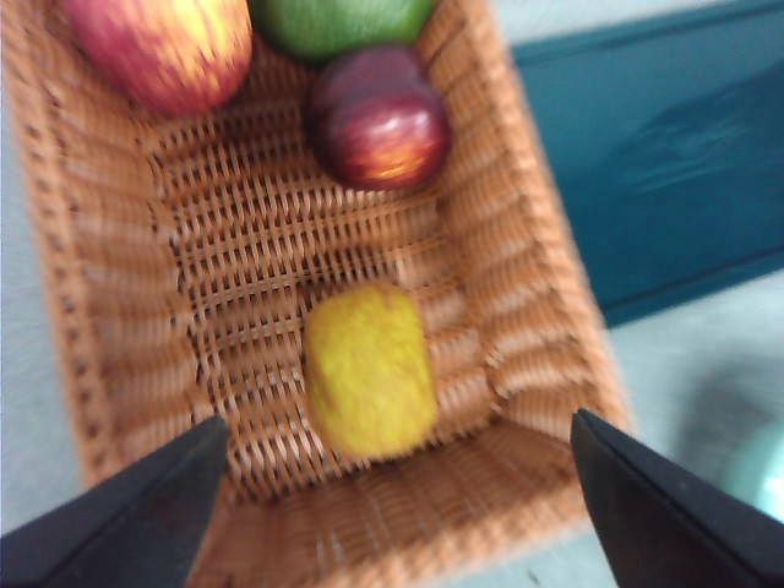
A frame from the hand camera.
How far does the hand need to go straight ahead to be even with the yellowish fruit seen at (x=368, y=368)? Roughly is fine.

8 centimetres from the fingertips.

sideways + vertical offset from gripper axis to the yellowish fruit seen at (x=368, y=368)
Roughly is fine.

In gripper coordinates, pointing the fingers straight at the yellowish fruit seen at (x=368, y=368) calls for a shift of 1 centimetre left and 3 centimetres down.

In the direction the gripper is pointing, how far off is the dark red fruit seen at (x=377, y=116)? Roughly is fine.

That'd be 13 centimetres.

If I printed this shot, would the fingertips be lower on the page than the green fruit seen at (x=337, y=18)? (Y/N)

Y.

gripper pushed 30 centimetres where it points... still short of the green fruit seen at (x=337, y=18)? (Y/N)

N

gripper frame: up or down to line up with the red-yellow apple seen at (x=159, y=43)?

Go up.

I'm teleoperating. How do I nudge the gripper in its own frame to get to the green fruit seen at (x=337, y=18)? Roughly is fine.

It's 3 centimetres left, 10 centimetres up and 16 centimetres forward in the gripper's frame.

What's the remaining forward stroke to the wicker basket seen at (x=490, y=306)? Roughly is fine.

It's 14 centimetres.

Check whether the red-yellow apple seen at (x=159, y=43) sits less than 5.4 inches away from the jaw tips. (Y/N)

N

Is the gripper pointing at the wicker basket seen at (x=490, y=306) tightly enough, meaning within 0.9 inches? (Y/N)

N

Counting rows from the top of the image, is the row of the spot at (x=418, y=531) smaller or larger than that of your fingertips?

The row number is larger for the spot at (x=418, y=531).

